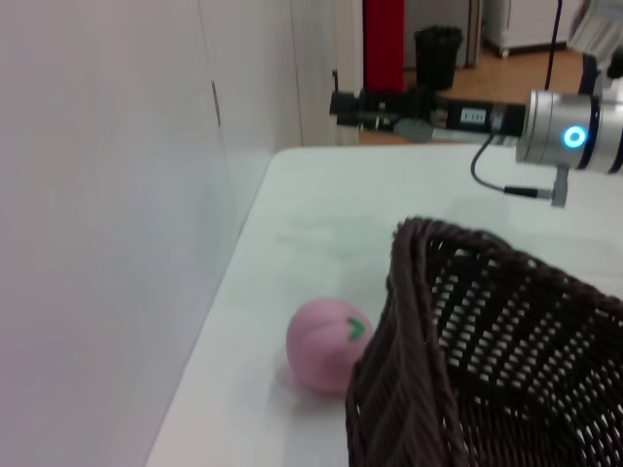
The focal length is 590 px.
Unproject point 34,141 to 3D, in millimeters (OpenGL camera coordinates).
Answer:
(-146, 51, -323)

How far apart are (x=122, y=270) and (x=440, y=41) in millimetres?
2342

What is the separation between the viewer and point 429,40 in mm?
2509

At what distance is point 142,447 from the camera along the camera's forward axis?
17.11 inches

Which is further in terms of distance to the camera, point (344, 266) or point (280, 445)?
point (344, 266)

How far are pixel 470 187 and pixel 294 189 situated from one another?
22.3cm

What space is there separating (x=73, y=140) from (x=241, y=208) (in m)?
0.353

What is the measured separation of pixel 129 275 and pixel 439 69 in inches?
93.26

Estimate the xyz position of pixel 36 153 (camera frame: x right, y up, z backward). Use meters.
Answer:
(-0.146, 0.045, -0.325)

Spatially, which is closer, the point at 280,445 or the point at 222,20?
the point at 280,445

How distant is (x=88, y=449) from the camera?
36.9 cm

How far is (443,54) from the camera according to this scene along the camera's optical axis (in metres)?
2.522

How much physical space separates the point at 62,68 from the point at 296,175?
475mm

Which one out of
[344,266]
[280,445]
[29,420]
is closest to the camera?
[29,420]

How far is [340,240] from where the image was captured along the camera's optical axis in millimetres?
665

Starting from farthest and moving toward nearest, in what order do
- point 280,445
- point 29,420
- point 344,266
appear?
point 344,266
point 280,445
point 29,420

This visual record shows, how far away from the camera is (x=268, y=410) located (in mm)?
467

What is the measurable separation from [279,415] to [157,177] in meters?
0.211

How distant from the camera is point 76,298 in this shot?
0.360 meters

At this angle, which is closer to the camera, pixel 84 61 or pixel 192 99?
pixel 84 61

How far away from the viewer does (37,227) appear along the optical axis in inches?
12.76

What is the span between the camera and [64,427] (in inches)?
13.70

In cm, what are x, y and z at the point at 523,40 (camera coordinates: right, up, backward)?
(103.2, 92.8, -283.4)
